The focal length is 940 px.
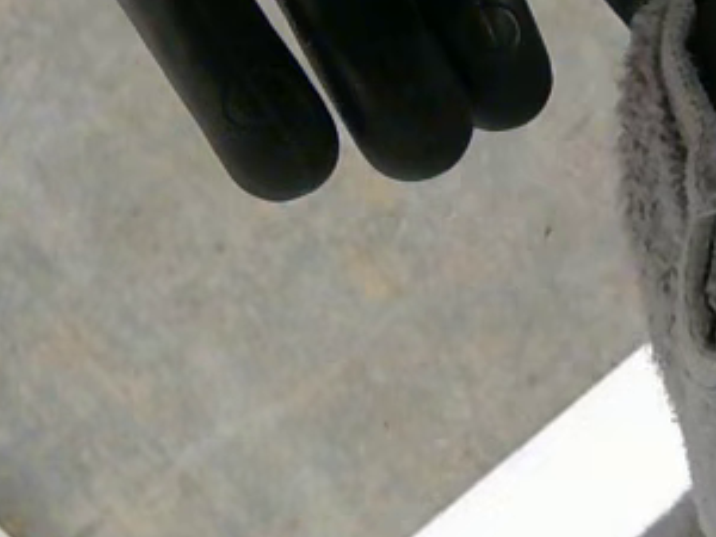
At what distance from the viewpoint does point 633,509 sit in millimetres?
485

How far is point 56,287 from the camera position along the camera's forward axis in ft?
1.894

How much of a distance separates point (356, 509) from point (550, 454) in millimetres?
130

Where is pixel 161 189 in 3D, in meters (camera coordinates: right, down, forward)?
(-0.111, -0.047, 0.566)

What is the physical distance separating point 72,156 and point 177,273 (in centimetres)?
8.8

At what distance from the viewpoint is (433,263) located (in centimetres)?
58.3

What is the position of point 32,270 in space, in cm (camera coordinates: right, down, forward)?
(-18.2, -0.1, 57.5)

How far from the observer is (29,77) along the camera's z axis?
54.9 cm

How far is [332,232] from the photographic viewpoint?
22.69 inches

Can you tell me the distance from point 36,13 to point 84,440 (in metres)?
0.249

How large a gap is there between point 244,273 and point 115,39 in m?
0.152

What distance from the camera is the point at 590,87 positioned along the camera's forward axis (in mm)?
561

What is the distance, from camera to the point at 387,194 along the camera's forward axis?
0.572 m

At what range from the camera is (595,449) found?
551 mm

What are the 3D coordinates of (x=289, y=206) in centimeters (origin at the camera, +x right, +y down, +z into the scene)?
(-3.8, -3.8, 57.1)

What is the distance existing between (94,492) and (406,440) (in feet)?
0.618

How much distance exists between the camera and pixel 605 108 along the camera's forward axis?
56.5 centimetres

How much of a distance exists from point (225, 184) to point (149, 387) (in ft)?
0.428
